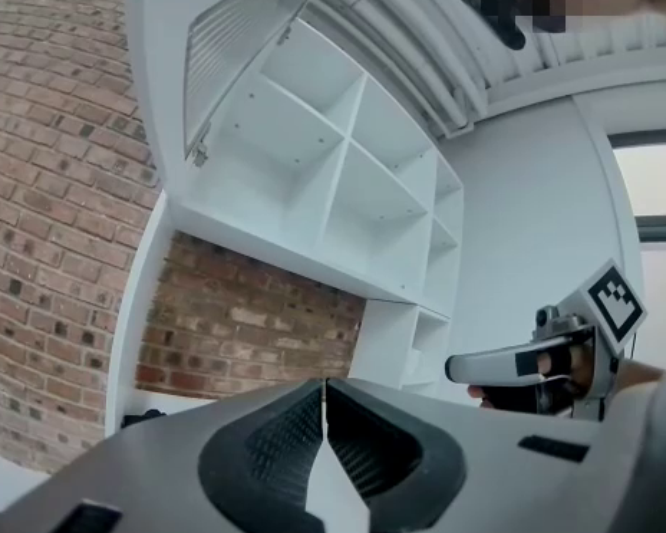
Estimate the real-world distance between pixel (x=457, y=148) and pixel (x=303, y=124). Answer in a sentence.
distance from pixel (x=457, y=148) to pixel (x=303, y=124) is roughly 1.485 metres
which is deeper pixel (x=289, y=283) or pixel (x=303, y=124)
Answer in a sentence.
Of pixel (x=289, y=283) and pixel (x=303, y=124), the one with the larger depth is pixel (x=289, y=283).
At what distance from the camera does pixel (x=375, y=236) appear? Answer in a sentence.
Pixel (x=375, y=236) is at a depth of 0.885 metres.
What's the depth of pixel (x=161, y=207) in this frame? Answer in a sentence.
The distance from the camera to pixel (x=161, y=207) comes out to 0.265 metres.
